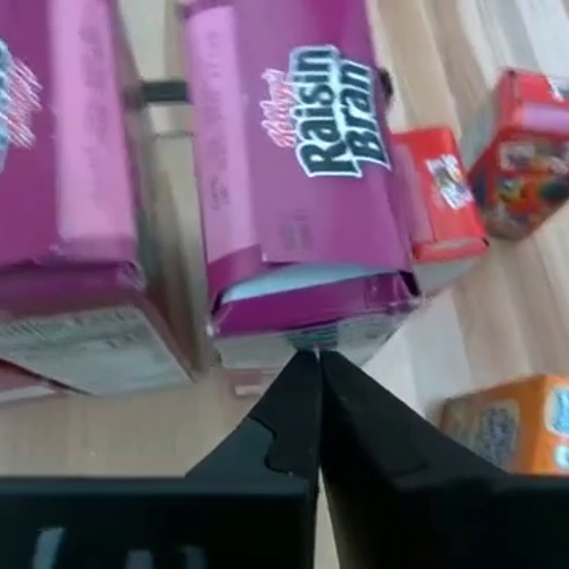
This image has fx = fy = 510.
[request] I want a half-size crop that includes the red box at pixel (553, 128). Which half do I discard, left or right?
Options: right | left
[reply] left
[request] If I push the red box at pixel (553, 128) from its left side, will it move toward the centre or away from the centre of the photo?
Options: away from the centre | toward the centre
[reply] away from the centre
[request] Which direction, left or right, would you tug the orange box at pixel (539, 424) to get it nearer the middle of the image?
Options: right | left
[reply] left
